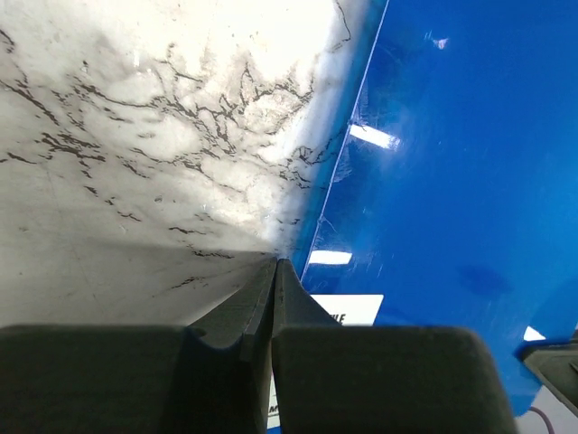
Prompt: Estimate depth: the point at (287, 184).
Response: about 14 cm

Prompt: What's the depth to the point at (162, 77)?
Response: about 10 cm

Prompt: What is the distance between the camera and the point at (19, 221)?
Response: about 9 cm

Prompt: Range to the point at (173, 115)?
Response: about 11 cm

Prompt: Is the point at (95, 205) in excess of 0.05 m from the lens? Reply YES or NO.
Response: YES

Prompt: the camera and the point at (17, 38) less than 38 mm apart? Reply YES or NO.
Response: NO

